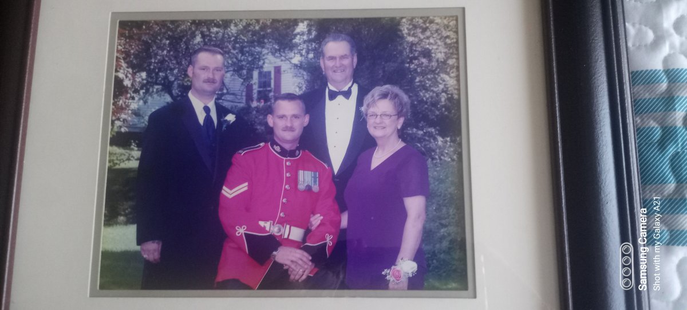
<question>Looking at the picture, what's the actual width of the framed photograph located at column 249, row 98 in inches? Don't use digits.</question>
<answer>nine inches</answer>
